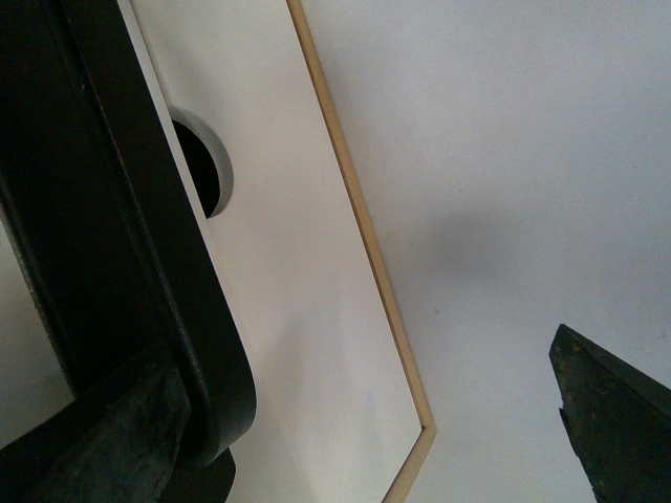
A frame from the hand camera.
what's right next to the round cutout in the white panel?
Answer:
A long black object with a rounded end runs alongside the cutout.
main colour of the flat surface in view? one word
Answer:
White
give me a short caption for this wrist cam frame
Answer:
Close-up of a white panel with a tan edge
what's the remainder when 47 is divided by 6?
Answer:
The remainder is 5, since 6 times 7 is 42.
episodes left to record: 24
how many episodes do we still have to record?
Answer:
24 episodes
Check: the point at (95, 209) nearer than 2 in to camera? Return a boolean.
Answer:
False
